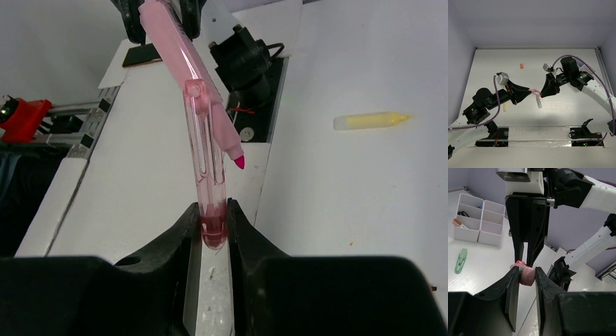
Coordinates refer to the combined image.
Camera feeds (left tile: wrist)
How far does the pink pen at (178,56) lie from the point of view of this shot? Use centimeters. Roughly is fine. Write numbers in words.
Answer:
twelve centimetres
What depth does the camera see point (195,69) at? Use centimeters. Roughly is fine. Write numbers in words.
Answer:
twelve centimetres
Give the depth of point (205,296) relative to the camera. Use centimeters. Roughly is fine. Write numbers in words.
Answer:
forty-two centimetres
please estimate depth for point (32,12)
Use centimeters. Roughly is fine. Write numbers in words.
Answer:
ninety-three centimetres
Judging from the image, how far is the pink pen at (178,56) from point (20,38)? Use centimeters. Roughly is fine. Write numbers in words.
Answer:
one hundred thirty centimetres
